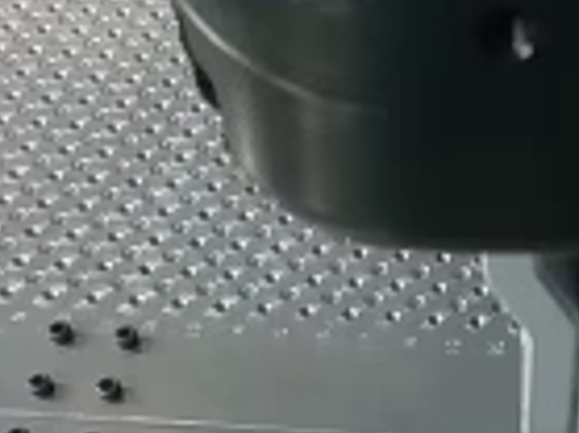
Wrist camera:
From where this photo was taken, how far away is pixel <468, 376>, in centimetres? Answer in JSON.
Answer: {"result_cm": 55.6}
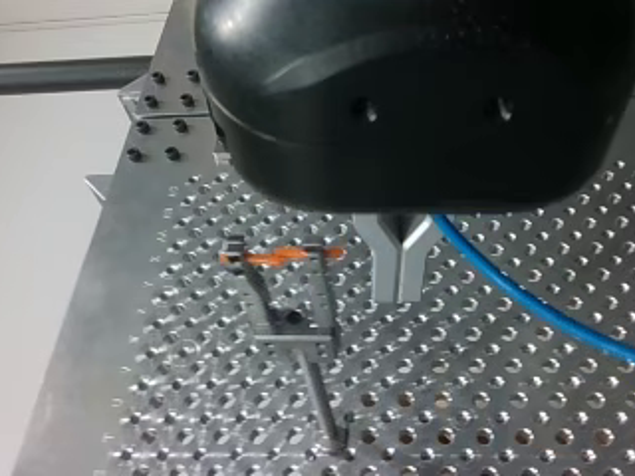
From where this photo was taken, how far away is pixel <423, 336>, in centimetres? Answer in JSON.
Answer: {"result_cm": 34.5}
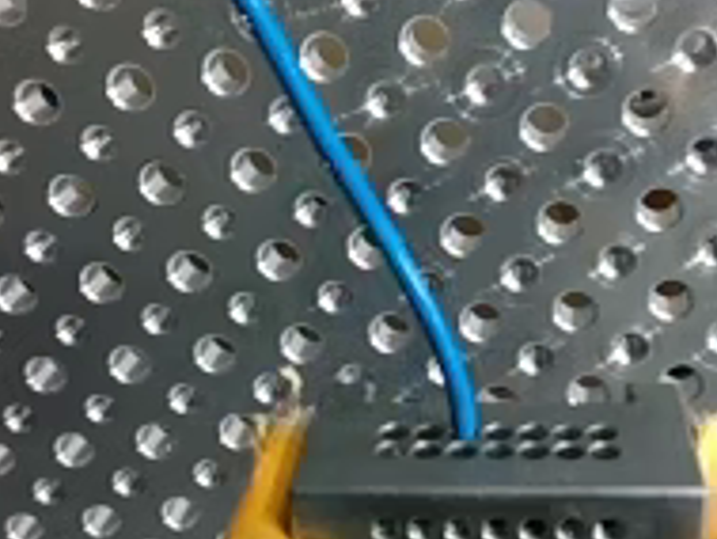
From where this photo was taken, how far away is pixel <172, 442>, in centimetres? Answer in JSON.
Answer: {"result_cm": 27.0}
